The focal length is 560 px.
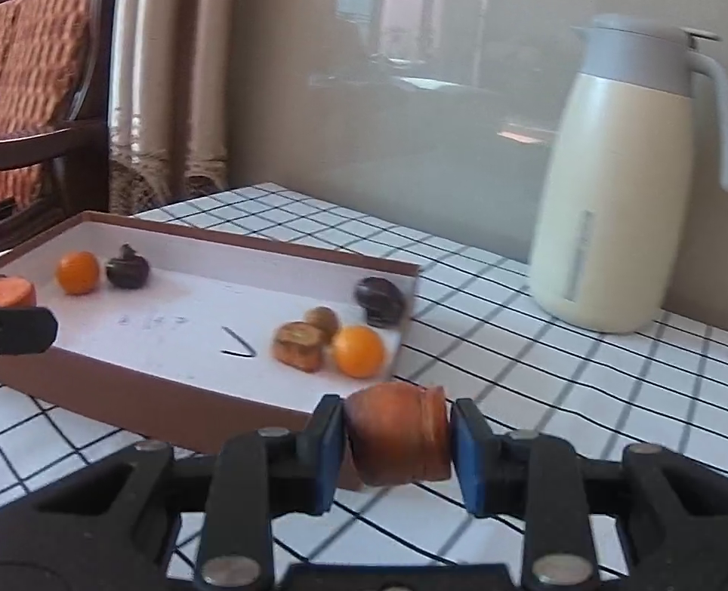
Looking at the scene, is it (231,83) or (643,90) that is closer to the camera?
(643,90)

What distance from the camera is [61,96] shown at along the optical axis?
2.812 feet

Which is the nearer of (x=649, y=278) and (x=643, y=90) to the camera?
(x=643, y=90)

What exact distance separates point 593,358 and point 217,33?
0.67 meters

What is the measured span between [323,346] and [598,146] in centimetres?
27.1

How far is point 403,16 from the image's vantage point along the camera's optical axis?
0.64 m

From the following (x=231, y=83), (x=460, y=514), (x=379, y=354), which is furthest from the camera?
(x=231, y=83)

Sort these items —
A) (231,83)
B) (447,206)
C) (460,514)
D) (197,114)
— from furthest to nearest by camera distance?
(231,83) → (197,114) → (447,206) → (460,514)

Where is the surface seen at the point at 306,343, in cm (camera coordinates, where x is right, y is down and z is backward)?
(-3.9, 3.2, -37.9)

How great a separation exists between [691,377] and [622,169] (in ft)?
0.60

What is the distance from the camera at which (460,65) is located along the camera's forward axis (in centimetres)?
61.5

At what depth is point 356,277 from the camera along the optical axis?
47.2 cm

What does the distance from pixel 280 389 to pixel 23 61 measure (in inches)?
42.79

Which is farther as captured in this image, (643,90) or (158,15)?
(158,15)

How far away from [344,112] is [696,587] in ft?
2.43

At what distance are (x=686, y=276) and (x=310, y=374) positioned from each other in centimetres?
40.4

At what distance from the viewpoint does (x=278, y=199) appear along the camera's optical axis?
74.9 centimetres

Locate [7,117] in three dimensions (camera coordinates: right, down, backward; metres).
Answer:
(-0.793, -0.381, -1.014)

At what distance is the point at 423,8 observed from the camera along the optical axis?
62.0cm

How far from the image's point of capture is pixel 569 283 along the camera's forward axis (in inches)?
18.28

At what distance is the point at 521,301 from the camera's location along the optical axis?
520 millimetres

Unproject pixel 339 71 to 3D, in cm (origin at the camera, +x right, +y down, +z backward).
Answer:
(-3.6, -30.2, -71.9)

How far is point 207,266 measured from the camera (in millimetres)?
497
